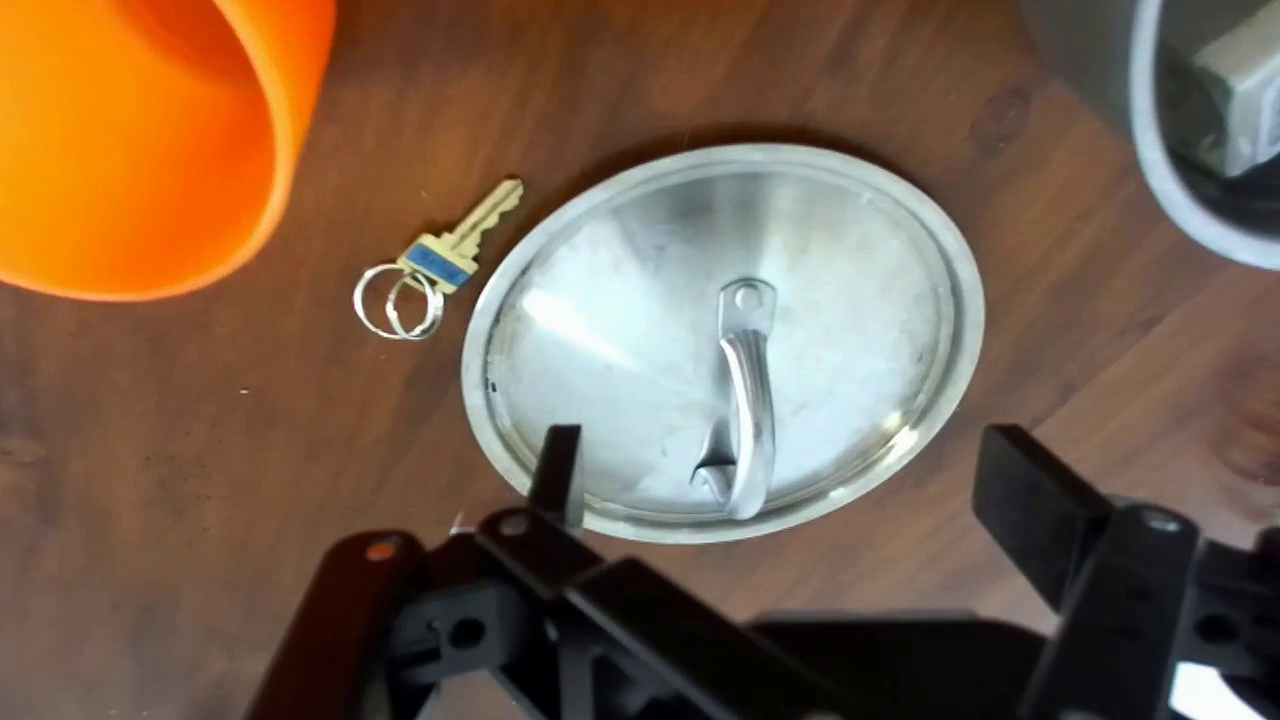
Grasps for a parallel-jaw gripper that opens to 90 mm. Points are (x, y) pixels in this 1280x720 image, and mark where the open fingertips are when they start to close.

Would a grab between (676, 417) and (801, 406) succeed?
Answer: Yes

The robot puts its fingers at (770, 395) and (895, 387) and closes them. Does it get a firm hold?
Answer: No

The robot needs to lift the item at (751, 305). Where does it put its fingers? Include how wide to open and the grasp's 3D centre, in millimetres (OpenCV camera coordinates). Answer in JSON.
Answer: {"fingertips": [[693, 391], [792, 386]], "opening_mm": 34, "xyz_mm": [34, 9, 250]}

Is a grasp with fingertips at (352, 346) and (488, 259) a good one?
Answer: Yes

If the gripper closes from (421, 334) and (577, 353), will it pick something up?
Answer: No

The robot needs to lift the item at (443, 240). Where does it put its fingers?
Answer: [[327, 271], [498, 304]]

